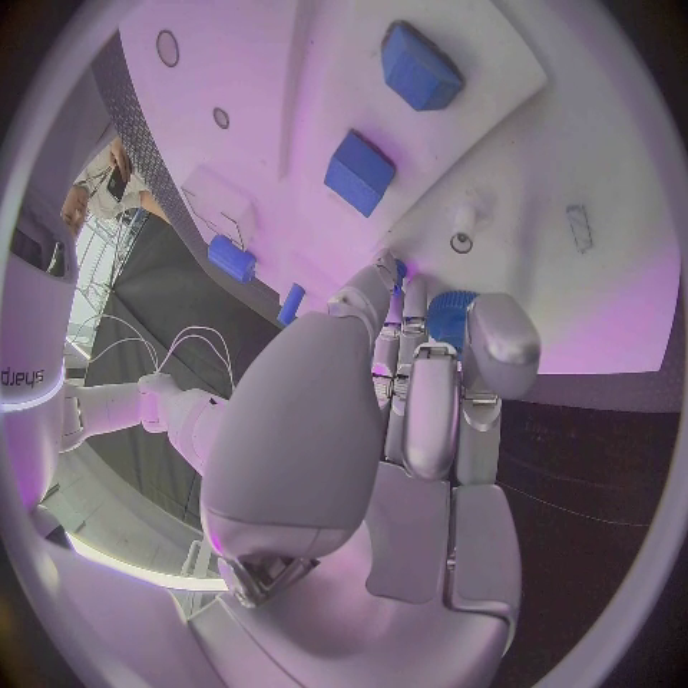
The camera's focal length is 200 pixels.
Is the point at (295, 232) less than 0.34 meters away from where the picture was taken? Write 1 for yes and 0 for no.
1
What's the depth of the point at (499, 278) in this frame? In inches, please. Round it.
Approximately 3 inches.
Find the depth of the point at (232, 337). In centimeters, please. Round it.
The point at (232, 337) sits about 111 centimeters away.
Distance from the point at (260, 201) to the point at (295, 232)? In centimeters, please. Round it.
Approximately 4 centimeters.
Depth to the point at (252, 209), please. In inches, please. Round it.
Around 5 inches.
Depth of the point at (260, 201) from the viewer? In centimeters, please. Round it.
About 13 centimeters from the camera.
